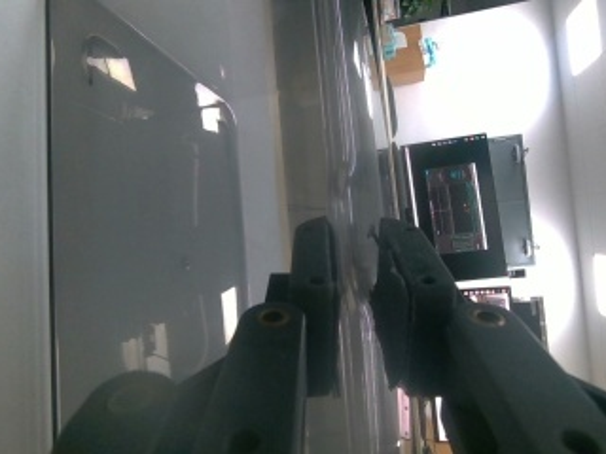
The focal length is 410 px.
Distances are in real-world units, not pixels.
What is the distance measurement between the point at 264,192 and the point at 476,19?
14.220 feet

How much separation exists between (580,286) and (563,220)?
0.627m

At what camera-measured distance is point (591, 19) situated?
320.3cm

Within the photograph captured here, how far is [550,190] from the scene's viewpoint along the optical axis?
12.200ft

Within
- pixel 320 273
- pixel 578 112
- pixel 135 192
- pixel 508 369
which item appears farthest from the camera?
pixel 578 112

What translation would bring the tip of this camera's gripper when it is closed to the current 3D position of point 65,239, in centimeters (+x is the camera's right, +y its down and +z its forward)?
(-9.7, -0.2, 3.6)

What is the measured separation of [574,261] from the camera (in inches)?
145.01

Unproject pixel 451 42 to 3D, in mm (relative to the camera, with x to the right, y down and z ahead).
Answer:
(1425, -1771, 3873)

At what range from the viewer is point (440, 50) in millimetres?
3892

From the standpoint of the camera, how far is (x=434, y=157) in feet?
5.670

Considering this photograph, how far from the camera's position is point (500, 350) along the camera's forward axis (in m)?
0.060

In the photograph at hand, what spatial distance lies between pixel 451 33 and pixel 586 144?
1.595 m

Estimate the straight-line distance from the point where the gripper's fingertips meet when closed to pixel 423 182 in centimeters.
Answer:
171.6

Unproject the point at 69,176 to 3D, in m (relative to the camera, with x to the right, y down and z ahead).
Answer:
(-0.086, -0.018, 0.153)

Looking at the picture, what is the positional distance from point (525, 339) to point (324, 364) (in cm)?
3.6

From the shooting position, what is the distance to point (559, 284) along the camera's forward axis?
3709 mm

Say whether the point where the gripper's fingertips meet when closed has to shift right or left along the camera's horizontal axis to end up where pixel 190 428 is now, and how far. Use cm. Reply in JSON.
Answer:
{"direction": "left", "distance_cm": 2.7}

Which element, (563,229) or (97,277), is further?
(563,229)

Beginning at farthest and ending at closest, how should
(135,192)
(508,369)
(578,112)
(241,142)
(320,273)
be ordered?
(578,112), (241,142), (135,192), (320,273), (508,369)

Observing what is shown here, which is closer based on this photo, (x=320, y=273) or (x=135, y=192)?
(x=320, y=273)

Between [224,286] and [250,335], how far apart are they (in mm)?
201

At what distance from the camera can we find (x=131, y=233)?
18.4 cm

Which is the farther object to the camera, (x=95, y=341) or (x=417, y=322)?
(x=95, y=341)

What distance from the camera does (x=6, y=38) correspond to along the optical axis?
0.449ft

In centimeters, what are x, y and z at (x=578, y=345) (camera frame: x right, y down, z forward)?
(254.7, 109.5, 369.0)

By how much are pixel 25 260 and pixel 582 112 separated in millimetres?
4287

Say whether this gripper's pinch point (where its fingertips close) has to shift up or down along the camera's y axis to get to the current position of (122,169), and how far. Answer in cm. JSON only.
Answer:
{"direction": "up", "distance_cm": 3.2}
